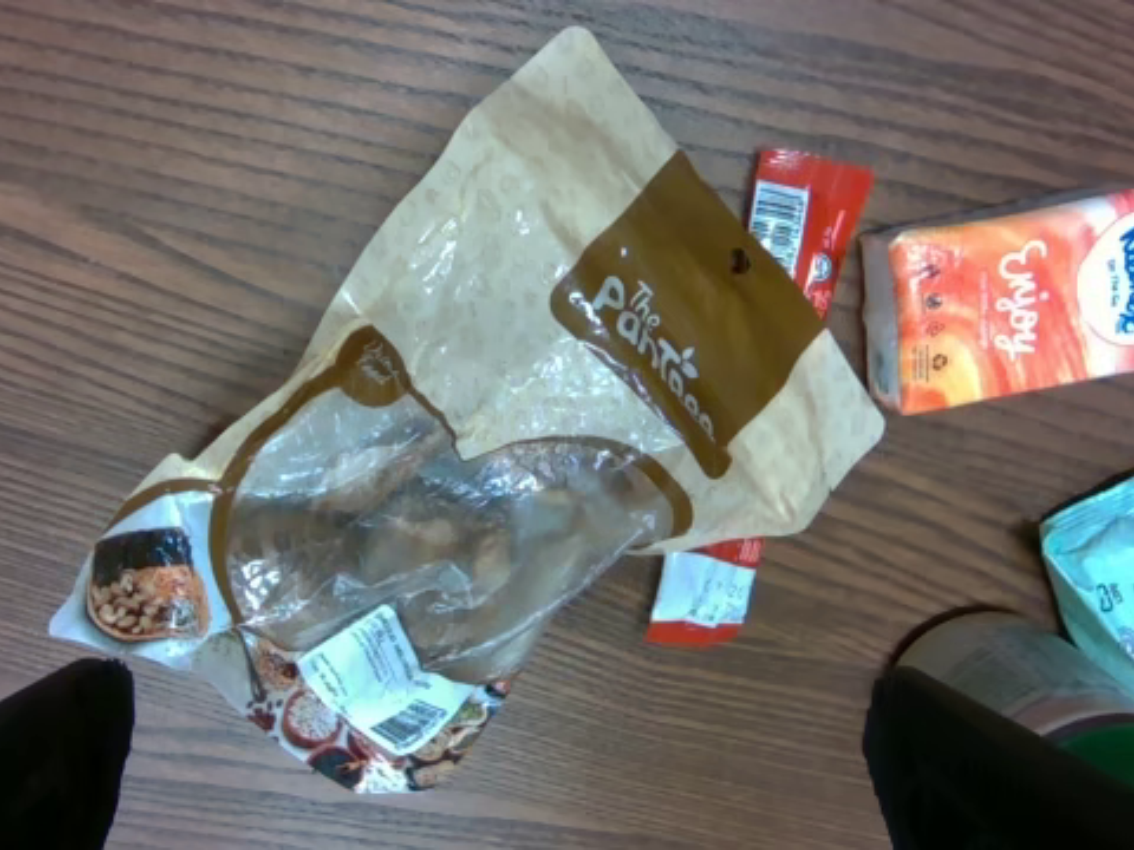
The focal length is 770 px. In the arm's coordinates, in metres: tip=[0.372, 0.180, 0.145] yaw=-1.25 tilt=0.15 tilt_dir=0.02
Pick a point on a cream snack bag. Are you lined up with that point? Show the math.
Cream snack bag: at (570, 397)
Spot straight below the gripper: (486, 426)
Offset right in the picture ≈ 0.022 m
Offset up in the picture ≈ 0.010 m
Picture right, in the arm's axes = (cos(yaw), sin(yaw)) = (cos(-1.25), sin(-1.25)) = (0.315, -0.949)
Picture up, in the arm's axes = (-sin(yaw), cos(yaw)) = (0.949, 0.315)
Move = offset right × picture right + offset up × picture up = 0.022 × (0.315, -0.949) + 0.010 × (0.949, 0.315) = (0.016, -0.018) m
New position = tip + move = (0.372, 0.180) + (0.016, -0.018) = (0.388, 0.162) m
Distance to move = √(0.016² + (-0.018)²) = 0.024 m
Lined up (within 0.02 m)? 0.024 ≥ 0.02, so no
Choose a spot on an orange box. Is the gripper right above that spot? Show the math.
Orange box: at (1017, 296)
Spot straight below the gripper: (486, 426)
Offset right in the picture ≈ 0.144 m
Offset up in the picture ≈ 0.035 m
Picture right, in the arm's axes = (cos(yaw), sin(yaw)) = (cos(-1.25), sin(-1.25)) = (0.315, -0.949)
Picture up, in the arm's axes = (-sin(yaw), cos(yaw)) = (0.949, 0.315)
Move = offset right × picture right + offset up × picture up = 0.144 × (0.315, -0.949) + 0.035 × (0.949, 0.315) = (0.079, -0.126) m
New position = tip + move = (0.372, 0.180) + (0.079, -0.126) = (0.451, 0.054) m
Distance to move = √(0.079² + (-0.126)²) = 0.149 m
Lined up (within 0.02 m)? 0.149 ≥ 0.02, so no
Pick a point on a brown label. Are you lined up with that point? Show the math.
Brown label: at (676, 298)
Spot straight below the gripper: (486, 426)
Offset right in the picture ≈ 0.051 m
Offset up in the picture ≈ 0.035 m
Picture right, in the arm's axes = (cos(yaw), sin(yaw)) = (cos(-1.25), sin(-1.25)) = (0.315, -0.949)
Picture up, in the arm's axes = (-sin(yaw), cos(yaw)) = (0.949, 0.315)
Move = offset right × picture right + offset up × picture up = 0.051 × (0.315, -0.949) + 0.035 × (0.949, 0.315) = (0.049, -0.037) m
New position = tip + move = (0.372, 0.180) + (0.049, -0.037) = (0.421, 0.143) m
Distance to move = √(0.049² + (-0.037)²) = 0.061 m
Lined up (within 0.02 m)? 0.061 ≥ 0.02, so no
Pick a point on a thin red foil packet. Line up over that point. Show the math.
Thin red foil packet: at (811, 190)
Spot straight below the gripper: (486, 426)
Offset right in the picture ≈ 0.094 m
Offset up in the picture ≈ 0.063 m
Picture right, in the arm's axes = (cos(yaw), sin(yaw)) = (cos(-1.25), sin(-1.25)) = (0.315, -0.949)
Picture up, in the arm's axes = (-sin(yaw), cos(yaw)) = (0.949, 0.315)
Move = offset right × picture right + offset up × picture up = 0.094 × (0.315, -0.949) + 0.063 × (0.949, 0.315) = (0.089, -0.069) m
New position = tip + move = (0.372, 0.180) + (0.089, -0.069) = (0.461, 0.111) m
Distance to move = √(0.089² + (-0.069)²) = 0.113 m
Lined up before moving (within 0.02 m)? 0.113 ≥ 0.02, so no
